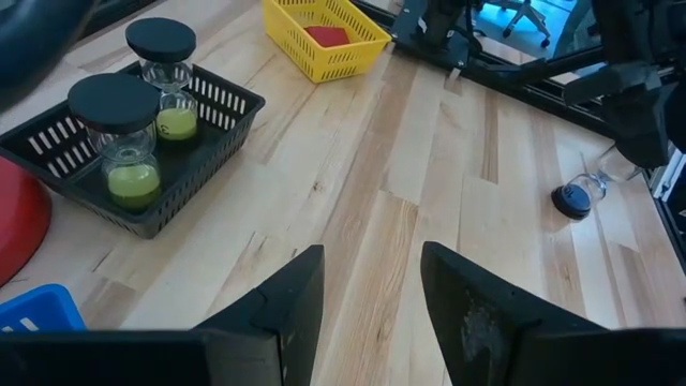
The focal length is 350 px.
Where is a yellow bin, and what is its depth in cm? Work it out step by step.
Position in the image: (329, 63)
Opposite edges: (274, 41), (389, 41)
Apparent size = 389 − 274 = 115 px
Actual size ≈ 14.9 cm
Depth = focal length × actual size / apparent size = 350 × 14.9 / 115 = 45.3 cm
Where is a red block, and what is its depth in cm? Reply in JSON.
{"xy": [329, 36], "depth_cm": 45.6}
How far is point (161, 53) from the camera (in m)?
0.24
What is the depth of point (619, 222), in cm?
41.9
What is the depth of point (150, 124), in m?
0.22
